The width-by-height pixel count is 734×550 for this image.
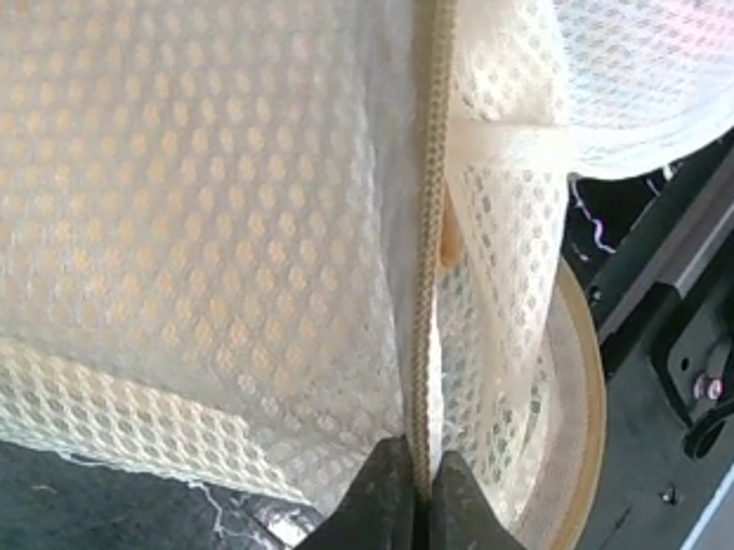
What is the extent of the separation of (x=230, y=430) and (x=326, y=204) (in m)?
0.055

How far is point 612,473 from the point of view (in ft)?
1.288

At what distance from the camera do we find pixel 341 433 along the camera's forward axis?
15.9 cm

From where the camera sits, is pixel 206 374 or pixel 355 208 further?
pixel 206 374

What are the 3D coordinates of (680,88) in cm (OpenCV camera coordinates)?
(9.1, -5.4, 26.5)

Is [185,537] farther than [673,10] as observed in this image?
Yes

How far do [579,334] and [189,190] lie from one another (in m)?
0.103

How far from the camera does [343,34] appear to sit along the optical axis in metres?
0.148

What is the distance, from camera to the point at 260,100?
0.520 ft

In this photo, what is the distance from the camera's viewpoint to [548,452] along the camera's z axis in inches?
8.20

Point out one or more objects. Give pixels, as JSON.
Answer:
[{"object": "mesh dome", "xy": [83, 173]}]

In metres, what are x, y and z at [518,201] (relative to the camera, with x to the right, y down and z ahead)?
(0.033, -0.016, 0.202)

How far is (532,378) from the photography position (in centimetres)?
20.5

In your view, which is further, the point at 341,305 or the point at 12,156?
the point at 12,156

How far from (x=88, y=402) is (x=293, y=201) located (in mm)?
70

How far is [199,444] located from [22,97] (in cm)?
7.4

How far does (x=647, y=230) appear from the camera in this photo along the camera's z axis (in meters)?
0.392

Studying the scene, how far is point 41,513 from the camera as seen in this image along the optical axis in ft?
0.806
